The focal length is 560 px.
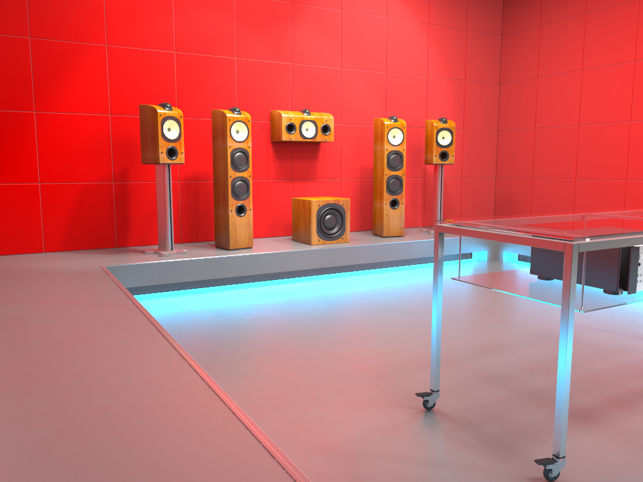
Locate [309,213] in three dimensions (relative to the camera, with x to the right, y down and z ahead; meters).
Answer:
(-0.09, -0.22, 4.39)

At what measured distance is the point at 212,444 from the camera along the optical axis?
1264 mm

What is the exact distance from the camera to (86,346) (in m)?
1.95

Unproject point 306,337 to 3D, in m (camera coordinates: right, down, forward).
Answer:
(-0.08, 0.50, 2.87)

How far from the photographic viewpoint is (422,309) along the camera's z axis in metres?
3.43

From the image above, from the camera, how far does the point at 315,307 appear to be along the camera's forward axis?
3.46 metres

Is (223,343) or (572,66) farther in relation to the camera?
(572,66)

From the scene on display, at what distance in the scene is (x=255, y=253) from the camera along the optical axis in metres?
4.00

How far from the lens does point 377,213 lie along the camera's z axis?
495 cm

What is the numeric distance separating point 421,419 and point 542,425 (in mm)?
407

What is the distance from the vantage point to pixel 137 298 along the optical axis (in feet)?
12.2

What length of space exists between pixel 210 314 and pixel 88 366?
5.08 ft

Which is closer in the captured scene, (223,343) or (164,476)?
(164,476)

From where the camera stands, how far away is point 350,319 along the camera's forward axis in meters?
3.20

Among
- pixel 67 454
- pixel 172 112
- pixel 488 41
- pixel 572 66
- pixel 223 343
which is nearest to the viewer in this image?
pixel 67 454

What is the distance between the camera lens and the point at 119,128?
418 cm

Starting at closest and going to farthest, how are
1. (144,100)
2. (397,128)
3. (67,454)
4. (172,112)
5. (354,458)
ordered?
(67,454) → (354,458) → (172,112) → (144,100) → (397,128)

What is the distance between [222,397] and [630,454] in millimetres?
1253

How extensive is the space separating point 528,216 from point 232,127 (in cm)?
252

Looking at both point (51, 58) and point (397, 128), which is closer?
point (51, 58)

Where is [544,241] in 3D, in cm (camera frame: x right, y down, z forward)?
(62, 0, 154)

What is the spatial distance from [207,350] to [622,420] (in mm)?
1754

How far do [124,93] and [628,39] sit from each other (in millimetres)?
4179
